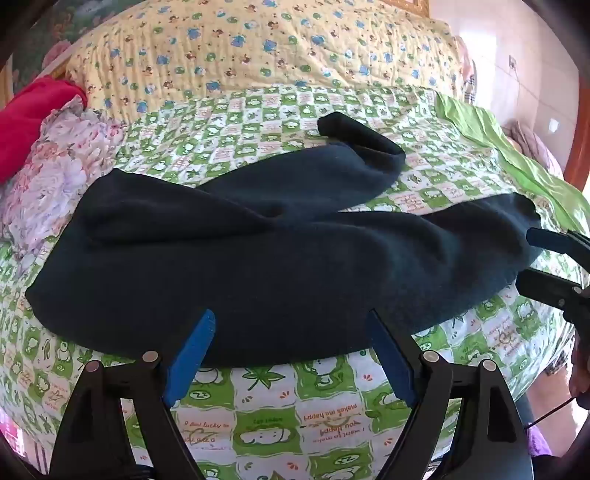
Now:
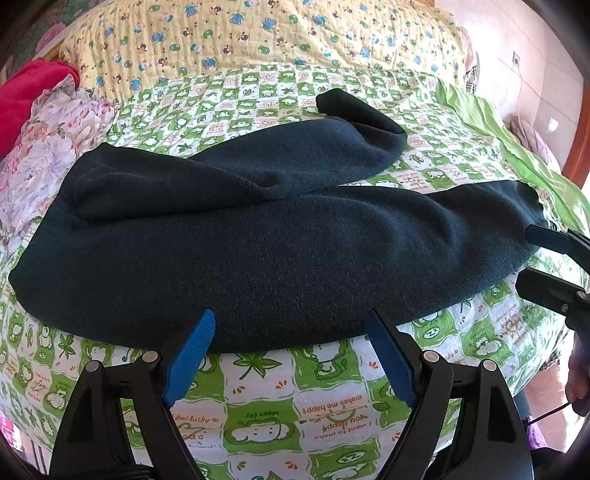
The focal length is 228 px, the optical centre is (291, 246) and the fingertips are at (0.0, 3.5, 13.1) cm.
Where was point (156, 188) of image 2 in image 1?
[167, 215]
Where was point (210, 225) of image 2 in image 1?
[217, 250]
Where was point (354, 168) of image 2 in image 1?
[354, 193]
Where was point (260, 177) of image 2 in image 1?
[265, 207]
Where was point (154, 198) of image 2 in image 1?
[167, 226]
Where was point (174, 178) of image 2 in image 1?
[185, 206]
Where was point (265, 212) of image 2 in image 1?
[270, 239]
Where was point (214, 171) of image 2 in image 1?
[222, 201]
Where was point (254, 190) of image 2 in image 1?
[260, 221]
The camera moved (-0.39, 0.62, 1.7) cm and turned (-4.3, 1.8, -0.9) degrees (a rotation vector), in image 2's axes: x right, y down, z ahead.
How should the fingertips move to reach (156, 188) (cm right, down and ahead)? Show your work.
In image 1: (167, 215)
Lens distortion: too large to triangulate
Depth ≈ 18.0 cm
Right of the camera ≈ -12.6 cm
Down from the camera ≈ -5.5 cm
From the fingertips = (right, down, depth) - fingertips = (-12.6, -5.5, 18.0) - (0.0, 3.5, 13.1) = (-12.6, -9.0, 4.9) cm
Between the fingers? no
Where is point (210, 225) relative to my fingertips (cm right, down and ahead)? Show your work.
In image 1: (217, 250)
Lens distortion: small
With the camera's turn undone = (217, 250) rotated by (4.3, -1.8, 0.9) degrees = (209, 232)
Disparity in y = 232 - 225 = 7 px, too small to triangulate
Depth ≈ 16.9 cm
Right of the camera ≈ -6.3 cm
Down from the camera ≈ -1.7 cm
From the fingertips = (right, down, depth) - fingertips = (-6.3, -1.7, 16.9) - (0.0, 3.5, 13.1) = (-6.3, -5.2, 3.8) cm
Between the fingers? no
